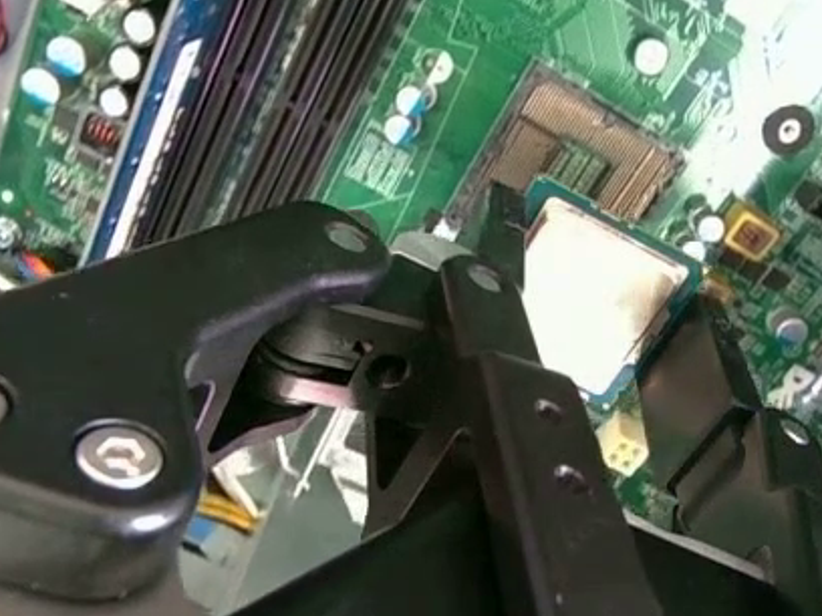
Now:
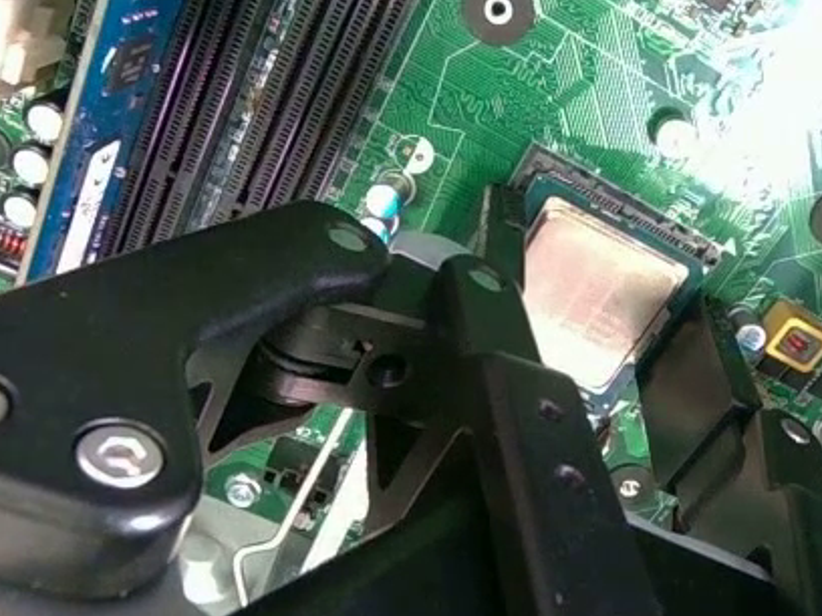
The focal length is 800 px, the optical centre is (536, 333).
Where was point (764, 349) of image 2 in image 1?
[723, 240]
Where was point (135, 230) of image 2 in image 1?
[204, 124]
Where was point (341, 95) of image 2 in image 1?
[377, 15]
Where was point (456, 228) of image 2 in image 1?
[470, 130]
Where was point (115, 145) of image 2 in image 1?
[198, 44]
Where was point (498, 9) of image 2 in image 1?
out of view
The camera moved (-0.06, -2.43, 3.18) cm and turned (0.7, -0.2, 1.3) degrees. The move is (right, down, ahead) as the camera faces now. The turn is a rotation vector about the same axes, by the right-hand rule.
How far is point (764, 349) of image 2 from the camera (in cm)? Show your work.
In image 1: (723, 240)
Lens distortion: small
Corrected for the turn = (723, 240) rotated by (-0.7, 0.2, -1.3) degrees = (724, 246)
Disparity in y = 246 − 349 = -103 px
Pixels from centre = 246 − 333 = -87 px
Depth = (focal length × move down − pixels from centre × move ahead) / disparity = (800 × (-2.43) − (-87) × 3.18) / (-103) = (-1944 − (-276.66)) / (-103) = -1667.34 / (-103) = 16.2 cm
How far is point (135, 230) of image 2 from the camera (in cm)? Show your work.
In image 1: (204, 124)
Lens distortion: small
Corrected for the turn = (204, 124) rotated by (-0.7, 0.2, -1.3) degrees = (204, 142)
Disparity in y = 142 − 230 = -88 px
Pixels from centre = 142 − 333 = -191 px
Depth = (focal length × move down − pixels from centre × move ahead) / disparity = (800 × (-2.43) − (-191) × 3.18) / (-88) = (-1944 − (-607.38)) / (-88) = -1336.62 / (-88) = 15.2 cm
